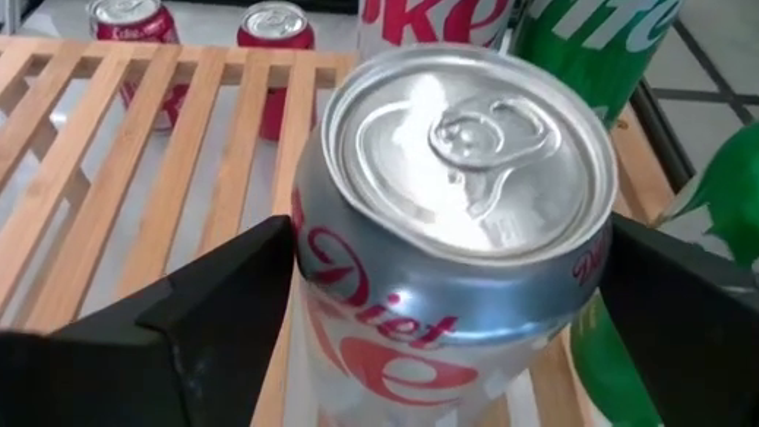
Query: For the fingertips, which is closer: the silver-and-red can at x=457, y=184 or the red can at x=275, y=27?
Result: the silver-and-red can
